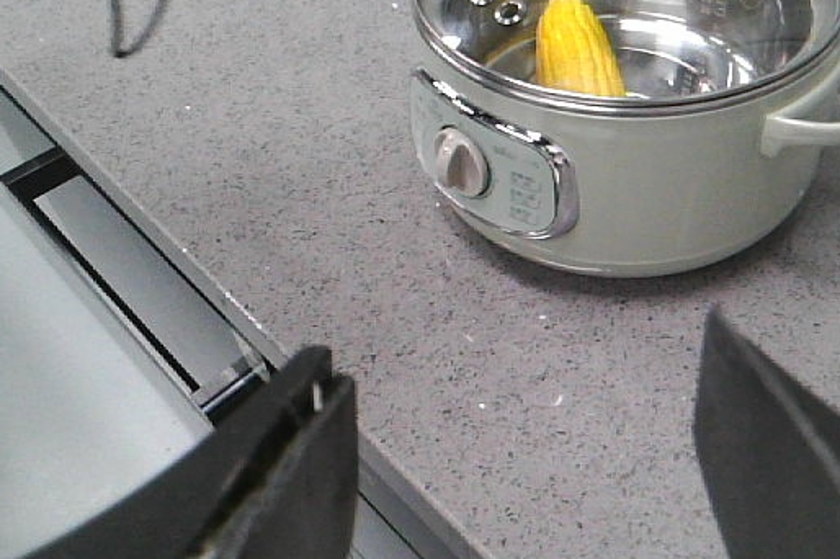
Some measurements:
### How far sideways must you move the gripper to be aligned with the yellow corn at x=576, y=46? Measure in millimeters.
right by 36mm

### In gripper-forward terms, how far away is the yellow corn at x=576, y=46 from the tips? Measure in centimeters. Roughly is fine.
37cm

